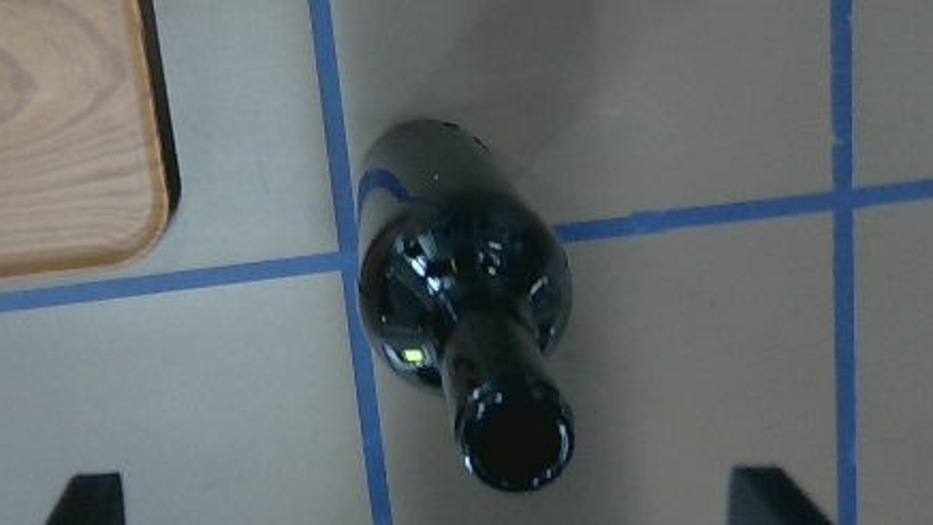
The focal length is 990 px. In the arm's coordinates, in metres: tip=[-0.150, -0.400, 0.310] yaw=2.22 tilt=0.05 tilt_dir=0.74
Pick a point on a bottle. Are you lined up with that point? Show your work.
Bottle: pixel (462, 269)
Going straight down, the gripper lands at: (376, 196)
Gap right in the image ~ 0.024 m
Gap up in the image ~ -0.008 m
Image right, in the arm's axes = (cos(yaw), sin(yaw)) = (cos(2.22), sin(2.22)) = (-0.605, 0.797)
Image up, in the arm's axes = (-sin(yaw), cos(yaw)) = (-0.797, -0.605)
Move = gap right * image right + gap up * image up = 0.024 * (-0.605, 0.797) + (-0.008) * (-0.797, -0.605) = (-0.008, 0.024) m
New position = tip + move = (-0.150, -0.400) + (-0.008, 0.024) = (-0.158, -0.376) m
Length of the move = sqrt((-0.008)**2 + 0.024**2) = 0.025 m
Lined up (within 0.02 m)? 0.025 >= 0.02, so no
